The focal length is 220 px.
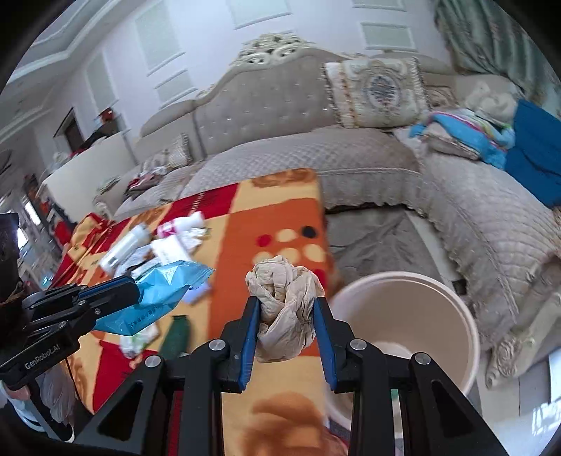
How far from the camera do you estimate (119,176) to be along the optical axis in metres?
1.621

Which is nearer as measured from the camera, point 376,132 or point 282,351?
point 282,351

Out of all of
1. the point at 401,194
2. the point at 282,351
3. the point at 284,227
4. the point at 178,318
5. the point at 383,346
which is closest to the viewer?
the point at 282,351

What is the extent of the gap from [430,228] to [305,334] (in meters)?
1.082

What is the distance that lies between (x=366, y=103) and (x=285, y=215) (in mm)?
1188

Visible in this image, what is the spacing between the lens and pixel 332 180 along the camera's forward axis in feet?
3.369

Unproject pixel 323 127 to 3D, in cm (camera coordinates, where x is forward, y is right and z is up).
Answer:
(133.8, 28.7, 86.0)

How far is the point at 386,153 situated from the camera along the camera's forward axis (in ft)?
2.977

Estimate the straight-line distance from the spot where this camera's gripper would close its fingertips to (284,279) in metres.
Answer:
0.025

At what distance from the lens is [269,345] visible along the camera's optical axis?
109mm

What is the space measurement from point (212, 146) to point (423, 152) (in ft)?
5.074

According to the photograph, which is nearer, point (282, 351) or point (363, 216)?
point (282, 351)

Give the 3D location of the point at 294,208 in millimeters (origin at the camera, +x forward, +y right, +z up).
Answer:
(426, 24, 81)

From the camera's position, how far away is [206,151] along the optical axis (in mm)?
1643

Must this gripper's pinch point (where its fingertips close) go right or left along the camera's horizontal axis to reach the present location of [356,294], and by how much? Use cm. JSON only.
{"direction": "right", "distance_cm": 12.3}

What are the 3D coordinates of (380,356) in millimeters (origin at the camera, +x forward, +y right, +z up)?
(69, 37, -41)

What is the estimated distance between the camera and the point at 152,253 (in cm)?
42.0

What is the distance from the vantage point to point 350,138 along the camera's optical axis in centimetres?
101.6

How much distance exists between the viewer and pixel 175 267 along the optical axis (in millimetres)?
137

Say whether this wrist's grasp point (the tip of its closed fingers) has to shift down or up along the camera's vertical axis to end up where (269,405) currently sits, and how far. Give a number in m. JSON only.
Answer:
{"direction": "down", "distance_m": 0.120}

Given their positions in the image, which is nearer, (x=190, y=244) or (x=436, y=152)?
(x=190, y=244)

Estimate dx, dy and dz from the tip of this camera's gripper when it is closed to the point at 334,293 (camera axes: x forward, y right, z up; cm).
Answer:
(21.8, 8.5, -3.6)

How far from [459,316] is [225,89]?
1838mm

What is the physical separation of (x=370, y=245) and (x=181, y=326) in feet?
2.970

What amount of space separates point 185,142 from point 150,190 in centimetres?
57.6

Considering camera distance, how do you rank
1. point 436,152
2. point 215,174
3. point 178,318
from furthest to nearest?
point 215,174, point 436,152, point 178,318

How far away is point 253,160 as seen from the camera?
111.7cm
